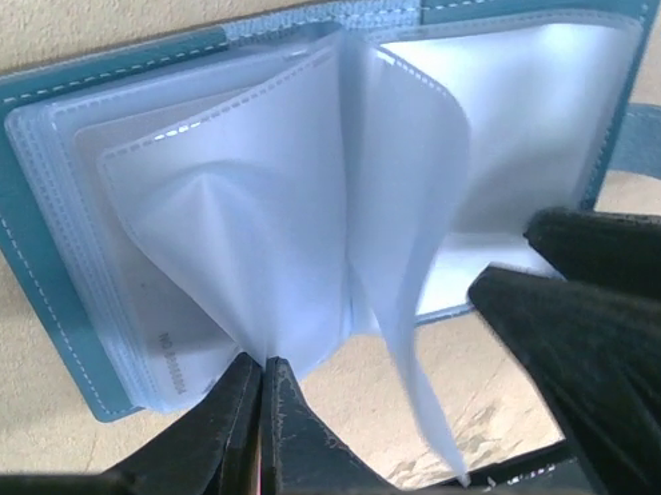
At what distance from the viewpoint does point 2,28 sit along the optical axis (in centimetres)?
10.3

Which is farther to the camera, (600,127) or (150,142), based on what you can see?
(600,127)

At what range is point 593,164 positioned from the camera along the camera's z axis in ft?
0.561

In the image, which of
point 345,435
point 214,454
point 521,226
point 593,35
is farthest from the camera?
point 345,435

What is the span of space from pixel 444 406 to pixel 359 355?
0.067m

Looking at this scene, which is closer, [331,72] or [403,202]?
[331,72]

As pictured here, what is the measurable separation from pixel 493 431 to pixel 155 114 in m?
0.239

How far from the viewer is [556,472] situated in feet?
1.103

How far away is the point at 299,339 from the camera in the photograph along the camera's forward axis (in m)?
0.160

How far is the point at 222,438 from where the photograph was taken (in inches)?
3.40

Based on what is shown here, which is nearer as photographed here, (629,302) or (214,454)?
(214,454)

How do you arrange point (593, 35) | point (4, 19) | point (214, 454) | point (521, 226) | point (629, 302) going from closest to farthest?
1. point (214, 454)
2. point (4, 19)
3. point (629, 302)
4. point (593, 35)
5. point (521, 226)

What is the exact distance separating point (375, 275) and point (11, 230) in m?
0.094

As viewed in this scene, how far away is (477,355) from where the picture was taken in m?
0.237

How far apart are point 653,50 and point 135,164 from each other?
0.152 meters

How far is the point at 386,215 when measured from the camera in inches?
6.01

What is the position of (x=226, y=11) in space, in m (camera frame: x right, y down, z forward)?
(-0.022, -0.048, 0.118)

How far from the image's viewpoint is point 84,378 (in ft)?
0.494

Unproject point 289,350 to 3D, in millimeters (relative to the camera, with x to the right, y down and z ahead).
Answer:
(-12, 29, 159)

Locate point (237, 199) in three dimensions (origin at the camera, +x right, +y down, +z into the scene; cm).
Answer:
(-2.1, -1.0, 12.5)

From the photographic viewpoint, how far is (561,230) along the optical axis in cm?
16.1

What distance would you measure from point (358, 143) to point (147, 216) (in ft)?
0.174
